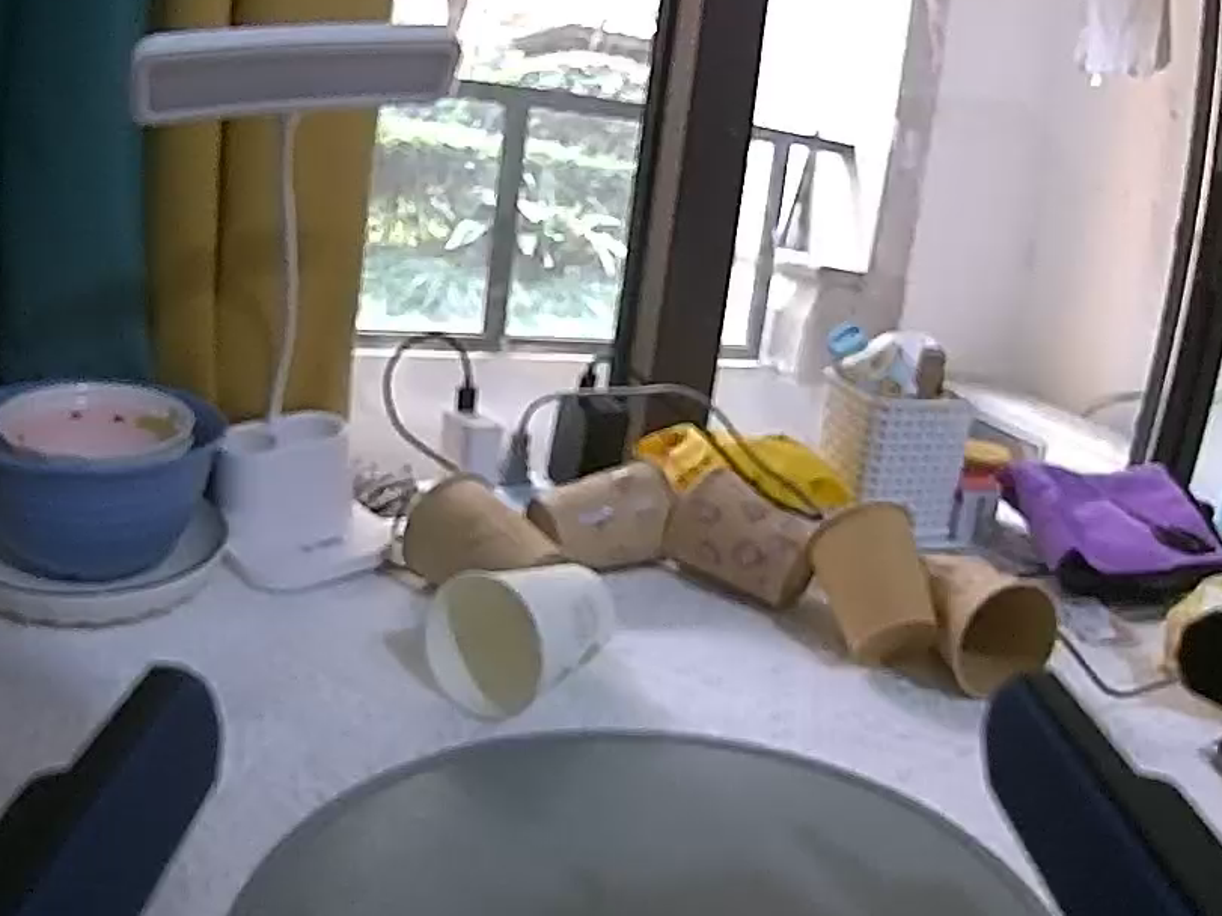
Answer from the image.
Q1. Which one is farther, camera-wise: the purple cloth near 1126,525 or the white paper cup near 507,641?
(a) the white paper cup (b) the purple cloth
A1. b

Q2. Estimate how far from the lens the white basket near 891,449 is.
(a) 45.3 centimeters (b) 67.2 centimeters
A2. b

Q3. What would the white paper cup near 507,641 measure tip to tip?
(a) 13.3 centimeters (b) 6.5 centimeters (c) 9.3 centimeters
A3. c

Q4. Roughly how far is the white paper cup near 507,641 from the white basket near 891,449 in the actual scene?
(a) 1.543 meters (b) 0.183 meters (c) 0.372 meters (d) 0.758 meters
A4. c

